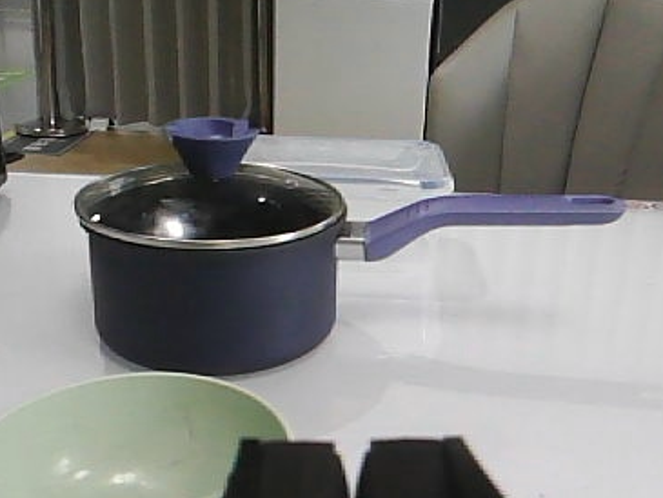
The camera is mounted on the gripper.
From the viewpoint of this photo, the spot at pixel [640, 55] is 149.5 centimetres away.
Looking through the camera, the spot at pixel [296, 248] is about 52.9 centimetres away.
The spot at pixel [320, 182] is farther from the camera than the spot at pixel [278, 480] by 50.9 centimetres.
